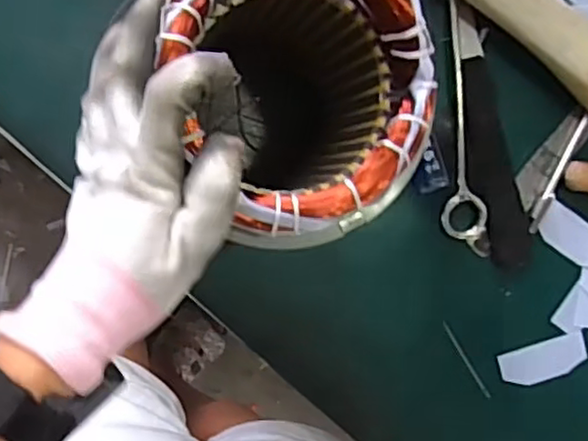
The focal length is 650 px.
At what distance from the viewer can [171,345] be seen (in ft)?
3.502

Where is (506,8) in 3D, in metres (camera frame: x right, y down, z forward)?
(0.141, -0.142, 0.476)

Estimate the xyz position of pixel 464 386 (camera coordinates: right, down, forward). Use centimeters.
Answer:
(13.1, 13.1, 52.3)

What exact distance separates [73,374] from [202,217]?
88mm

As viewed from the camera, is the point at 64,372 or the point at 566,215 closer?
the point at 64,372

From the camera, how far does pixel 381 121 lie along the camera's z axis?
348mm

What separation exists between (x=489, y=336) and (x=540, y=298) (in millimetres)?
48

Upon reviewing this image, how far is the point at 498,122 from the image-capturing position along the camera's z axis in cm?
51.3

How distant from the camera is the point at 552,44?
48.1 cm

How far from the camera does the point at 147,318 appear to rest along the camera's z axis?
28.8 centimetres

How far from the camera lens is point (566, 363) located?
54.1 centimetres

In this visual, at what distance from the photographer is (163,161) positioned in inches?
11.13

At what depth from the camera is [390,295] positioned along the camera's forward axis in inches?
19.97

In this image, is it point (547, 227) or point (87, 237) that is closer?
point (87, 237)

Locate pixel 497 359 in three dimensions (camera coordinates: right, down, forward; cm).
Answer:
(15.6, 10.9, 52.7)

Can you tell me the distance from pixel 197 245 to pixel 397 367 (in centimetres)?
27.5

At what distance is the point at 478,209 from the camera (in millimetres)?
508

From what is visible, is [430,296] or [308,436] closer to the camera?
[430,296]

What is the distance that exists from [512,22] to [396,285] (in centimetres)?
19.9

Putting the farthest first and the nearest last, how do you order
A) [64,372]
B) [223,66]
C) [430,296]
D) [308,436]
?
[308,436] → [430,296] → [223,66] → [64,372]

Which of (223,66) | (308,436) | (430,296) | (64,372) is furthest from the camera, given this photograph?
(308,436)

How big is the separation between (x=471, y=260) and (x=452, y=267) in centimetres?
1.5

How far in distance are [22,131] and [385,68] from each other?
252 millimetres
